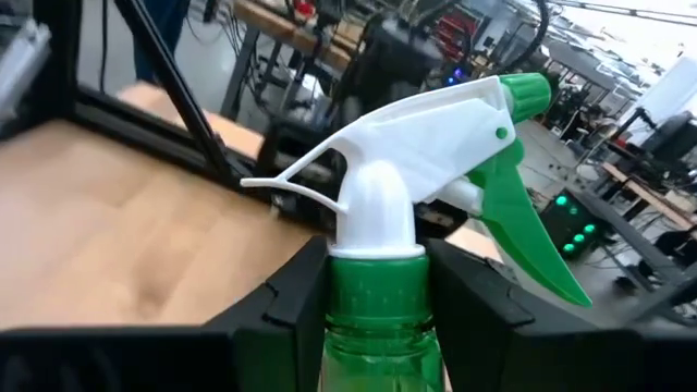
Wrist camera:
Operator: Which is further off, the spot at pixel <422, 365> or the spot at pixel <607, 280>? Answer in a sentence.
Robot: Of the spot at pixel <422, 365> and the spot at pixel <607, 280>, the more remote from the camera is the spot at pixel <607, 280>.
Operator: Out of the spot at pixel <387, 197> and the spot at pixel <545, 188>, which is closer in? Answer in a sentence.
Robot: Checking the spot at pixel <387, 197> against the spot at pixel <545, 188>, the one with less depth is the spot at pixel <387, 197>.
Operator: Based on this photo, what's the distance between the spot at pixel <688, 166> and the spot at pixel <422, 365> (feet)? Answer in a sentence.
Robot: In the real scene, the spot at pixel <688, 166> and the spot at pixel <422, 365> are separated by 14.4 feet, point to point.
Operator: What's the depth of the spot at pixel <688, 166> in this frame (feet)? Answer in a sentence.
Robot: The spot at pixel <688, 166> is at a depth of 10.5 feet.
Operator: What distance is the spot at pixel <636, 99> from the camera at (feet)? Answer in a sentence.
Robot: The distance between the lens and the spot at pixel <636, 99> is 14.0 feet.
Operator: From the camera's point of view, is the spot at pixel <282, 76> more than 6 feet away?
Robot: Yes.
